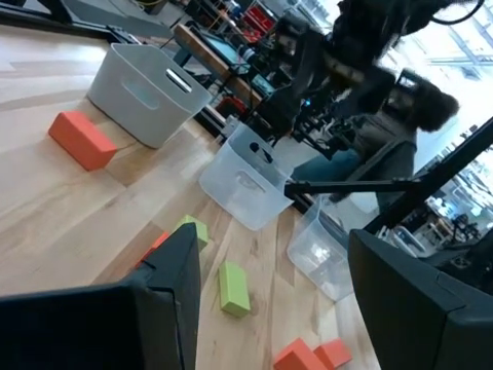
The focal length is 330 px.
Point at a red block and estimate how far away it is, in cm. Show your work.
Location: (74, 132)
Endpoints: (69, 153), (95, 126)
Size in the image = sqrt((95 - 69)^2 + (153 - 126)^2) = 37 px
True size ≈ 4.0 cm
Distance = focal length * true size / size in the image = 330 * 4.0 / 37 = 35.7 cm
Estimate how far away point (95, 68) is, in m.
0.553
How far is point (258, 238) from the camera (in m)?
0.529
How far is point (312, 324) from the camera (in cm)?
45.6
